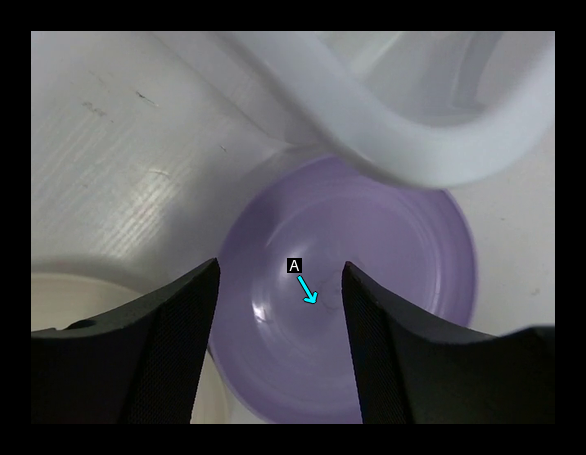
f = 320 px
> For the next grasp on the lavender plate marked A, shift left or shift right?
Right
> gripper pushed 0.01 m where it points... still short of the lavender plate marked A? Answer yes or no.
Yes
